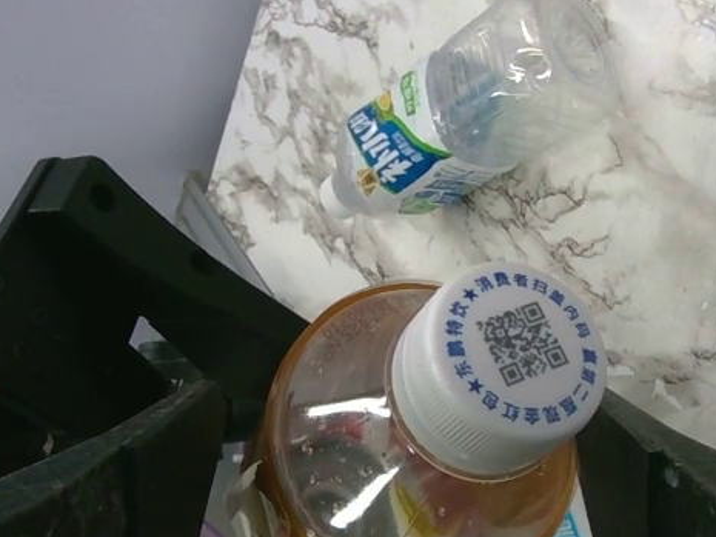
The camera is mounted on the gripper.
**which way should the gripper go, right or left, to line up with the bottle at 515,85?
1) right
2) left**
1) right

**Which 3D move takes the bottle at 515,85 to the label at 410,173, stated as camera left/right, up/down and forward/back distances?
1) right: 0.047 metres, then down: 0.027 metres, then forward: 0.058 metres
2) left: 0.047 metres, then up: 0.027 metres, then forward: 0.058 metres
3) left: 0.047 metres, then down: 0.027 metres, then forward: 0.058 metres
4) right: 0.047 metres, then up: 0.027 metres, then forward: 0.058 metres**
3) left: 0.047 metres, then down: 0.027 metres, then forward: 0.058 metres

